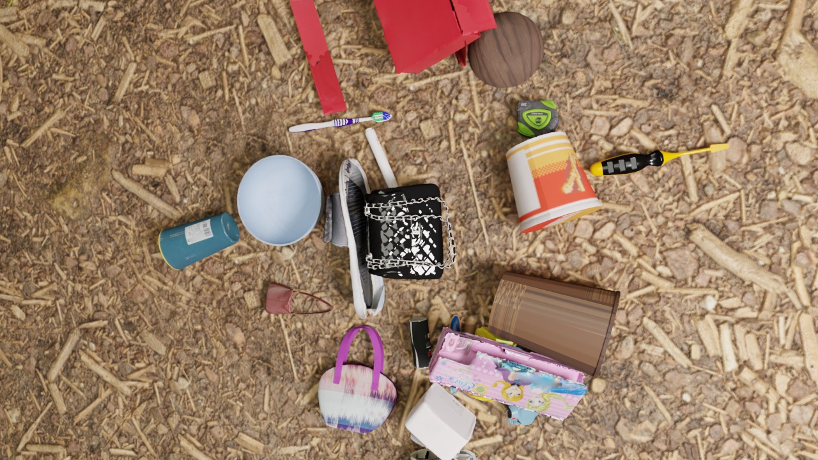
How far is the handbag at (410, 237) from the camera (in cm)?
91.7
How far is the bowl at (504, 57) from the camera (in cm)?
91.8
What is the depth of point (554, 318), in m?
0.82
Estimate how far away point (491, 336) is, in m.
0.90
